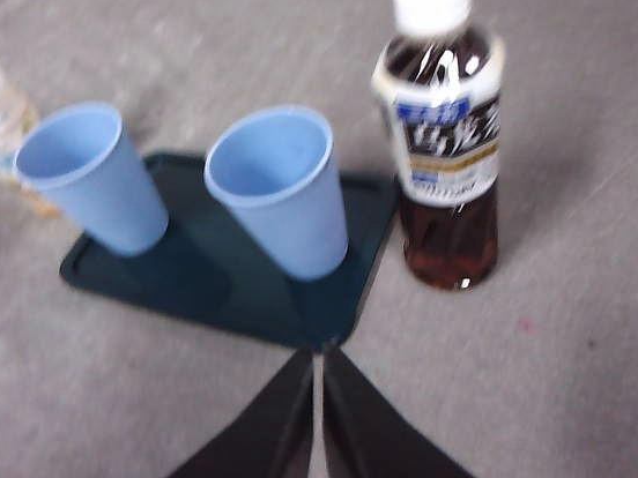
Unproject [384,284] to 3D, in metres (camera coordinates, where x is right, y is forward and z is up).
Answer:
(0.047, 0.377, -0.033)

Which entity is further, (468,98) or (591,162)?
(591,162)

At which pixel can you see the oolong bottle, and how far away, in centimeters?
(444, 134), 24.8 centimeters

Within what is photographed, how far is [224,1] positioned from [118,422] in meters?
0.53

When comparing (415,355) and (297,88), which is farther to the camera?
(297,88)

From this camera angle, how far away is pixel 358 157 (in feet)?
1.49

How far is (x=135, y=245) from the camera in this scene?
0.43m

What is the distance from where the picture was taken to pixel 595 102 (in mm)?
426

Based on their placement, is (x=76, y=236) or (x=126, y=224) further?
(x=76, y=236)

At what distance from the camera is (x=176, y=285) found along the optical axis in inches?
16.31

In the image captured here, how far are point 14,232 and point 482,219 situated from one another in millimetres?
434

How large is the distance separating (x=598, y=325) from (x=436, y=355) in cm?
10.0

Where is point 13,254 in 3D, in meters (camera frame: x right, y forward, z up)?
(-0.283, 0.483, -0.014)

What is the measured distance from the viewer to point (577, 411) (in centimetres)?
30.0

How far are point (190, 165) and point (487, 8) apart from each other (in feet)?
1.11

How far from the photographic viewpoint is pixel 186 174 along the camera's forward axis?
48.7 cm

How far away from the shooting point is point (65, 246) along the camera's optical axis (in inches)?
18.66

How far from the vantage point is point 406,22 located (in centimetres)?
22.6
